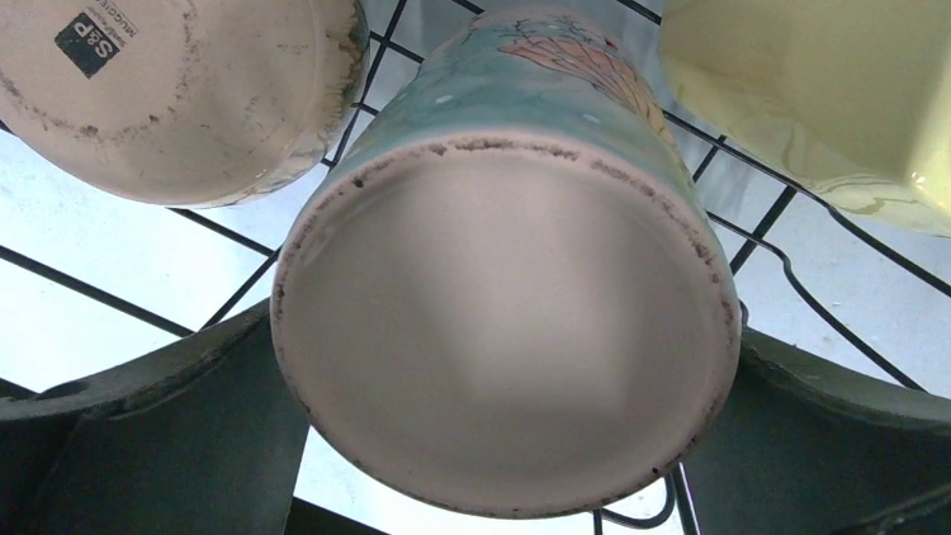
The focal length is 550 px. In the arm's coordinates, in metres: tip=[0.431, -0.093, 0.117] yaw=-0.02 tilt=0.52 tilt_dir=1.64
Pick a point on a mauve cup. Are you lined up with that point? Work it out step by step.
Mauve cup: at (506, 306)
Spot straight below the gripper: (490, 297)
Gap right in the picture ~ 0.006 m
Gap up in the picture ~ 0.028 m
Picture right, in the arm's axes = (cos(yaw), sin(yaw)) = (cos(-0.02), sin(-0.02)) = (1.000, -0.020)
Picture up, in the arm's axes = (-sin(yaw), cos(yaw)) = (0.020, 1.000)
Move = gap right * picture right + gap up * picture up = 0.006 * (1.000, -0.020) + 0.028 * (0.020, 1.000) = (0.007, 0.028) m
Goal = tip + move = (0.431, -0.093) + (0.007, 0.028) = (0.438, -0.065) m
Length of the move = sqrt(0.007**2 + 0.028**2) = 0.029 m
Lined up (within 0.02 m)? 0.029 >= 0.02, so no
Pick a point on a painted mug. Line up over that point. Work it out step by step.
Painted mug: at (846, 33)
Spot straight below the gripper: (490, 297)
Gap right in the picture ~ 0.071 m
Gap up in the picture ~ 0.067 m
Picture right, in the arm's axes = (cos(yaw), sin(yaw)) = (cos(-0.02), sin(-0.02)) = (1.000, -0.020)
Picture up, in the arm's axes = (-sin(yaw), cos(yaw)) = (0.020, 1.000)
Move = gap right * picture right + gap up * picture up = 0.071 * (1.000, -0.020) + 0.067 * (0.020, 1.000) = (0.072, 0.066) m
Goal = tip + move = (0.431, -0.093) + (0.072, 0.066) = (0.503, -0.027) m
Length of the move = sqrt(0.072**2 + 0.066**2) = 0.098 m
Lined up before moving (within 0.02 m)? 0.098 >= 0.02, so no
